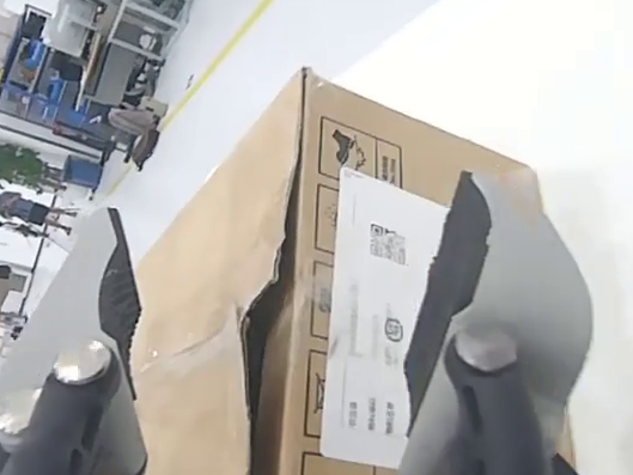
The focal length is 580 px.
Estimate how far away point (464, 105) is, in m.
0.41
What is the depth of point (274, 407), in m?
0.22
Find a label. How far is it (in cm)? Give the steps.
Position in the image: (389, 230)
Edge pixels: (346, 459), (394, 186)
Size in pixels = sqrt((394 - 346)^2 + (459 - 186)^2) = 277 px
Real size ≈ 12.6 cm
Distance = focal length * real size / size in pixels = 580 * 12.6 / 277 = 26.4 cm
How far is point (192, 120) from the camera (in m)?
3.66
